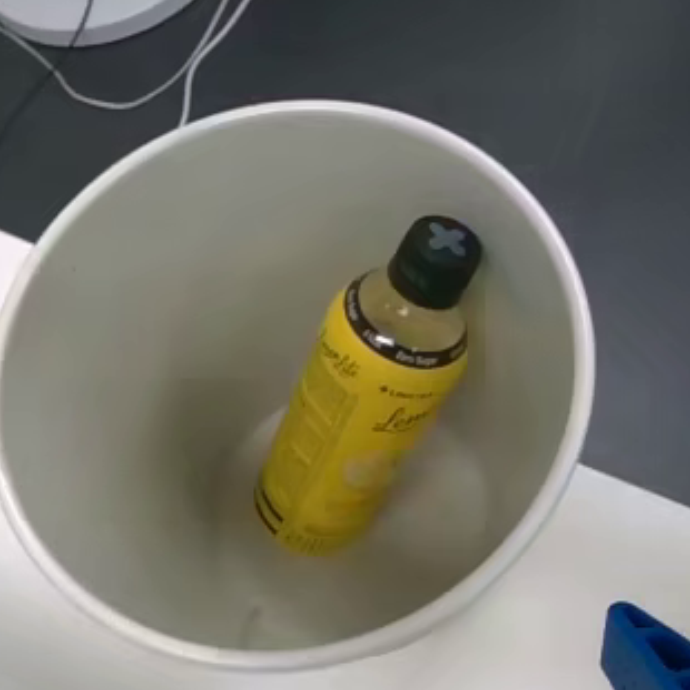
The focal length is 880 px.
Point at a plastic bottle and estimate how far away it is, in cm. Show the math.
Pixel: (361, 399)
Edge pixels: (309, 357), (437, 411)
Apparent span = √((437 - 309)² + (411 - 357)²) = 139 px
Actual span ≈ 5.9 cm
Distance from the camera = focal length · actual span / apparent span = 880 · 5.9 / 139 = 37.4 cm
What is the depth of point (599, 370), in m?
1.220
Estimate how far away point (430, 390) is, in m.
0.360
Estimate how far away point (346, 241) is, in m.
0.396
